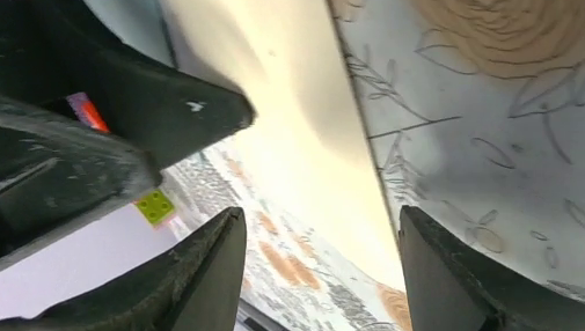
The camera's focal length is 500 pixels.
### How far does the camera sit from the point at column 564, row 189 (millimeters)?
approx. 103 millimeters

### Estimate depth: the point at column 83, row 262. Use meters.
approx. 0.811 meters

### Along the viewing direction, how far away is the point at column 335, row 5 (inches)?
approx. 4.9 inches

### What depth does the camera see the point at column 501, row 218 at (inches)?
approx. 5.0 inches

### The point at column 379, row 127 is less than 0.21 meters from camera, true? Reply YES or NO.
YES

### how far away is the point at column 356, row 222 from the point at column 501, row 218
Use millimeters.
approx. 80 millimeters

